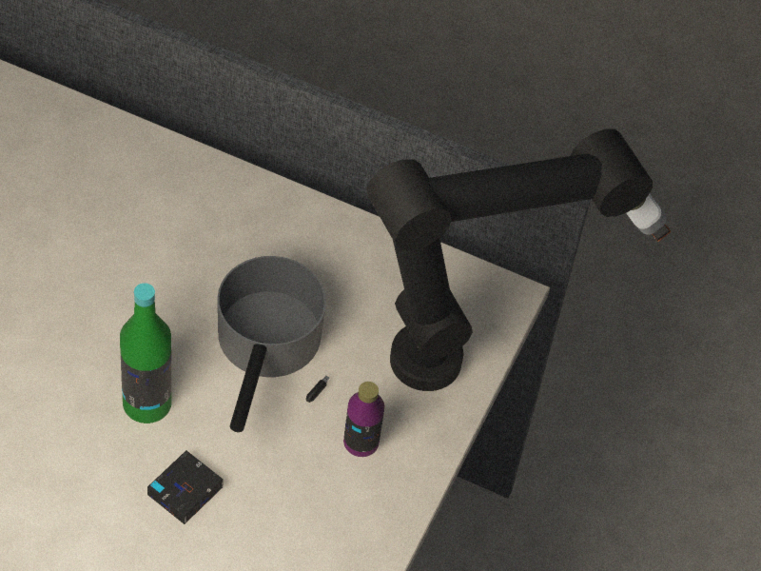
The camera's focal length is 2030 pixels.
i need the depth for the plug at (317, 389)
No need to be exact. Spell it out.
Ten feet
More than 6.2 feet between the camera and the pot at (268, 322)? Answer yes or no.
Yes
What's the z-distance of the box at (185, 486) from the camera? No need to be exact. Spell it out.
Ten feet
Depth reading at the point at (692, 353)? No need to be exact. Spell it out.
Fourteen feet
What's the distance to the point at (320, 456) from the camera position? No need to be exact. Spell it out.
Ten feet
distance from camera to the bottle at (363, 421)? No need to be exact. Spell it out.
Ten feet
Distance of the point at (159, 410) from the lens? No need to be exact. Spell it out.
Ten feet
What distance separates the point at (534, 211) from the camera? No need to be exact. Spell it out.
Eleven feet
